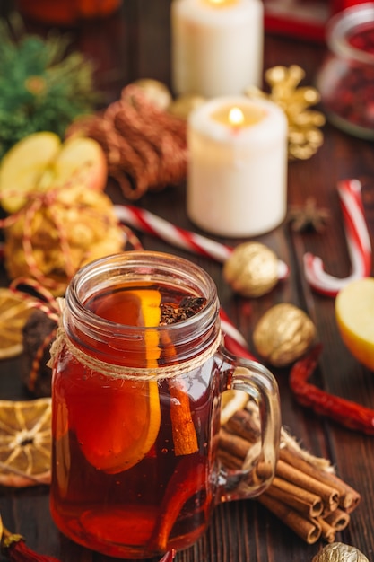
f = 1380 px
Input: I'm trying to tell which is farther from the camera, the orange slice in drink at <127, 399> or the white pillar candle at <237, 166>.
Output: the white pillar candle
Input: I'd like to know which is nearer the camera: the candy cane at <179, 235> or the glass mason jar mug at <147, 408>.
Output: the glass mason jar mug
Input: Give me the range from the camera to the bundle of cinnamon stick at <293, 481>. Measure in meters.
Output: 0.647 m
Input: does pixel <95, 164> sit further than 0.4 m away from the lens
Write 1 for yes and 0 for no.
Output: 1
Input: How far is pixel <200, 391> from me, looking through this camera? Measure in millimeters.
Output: 595 mm
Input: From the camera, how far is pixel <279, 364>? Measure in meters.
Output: 0.736 m
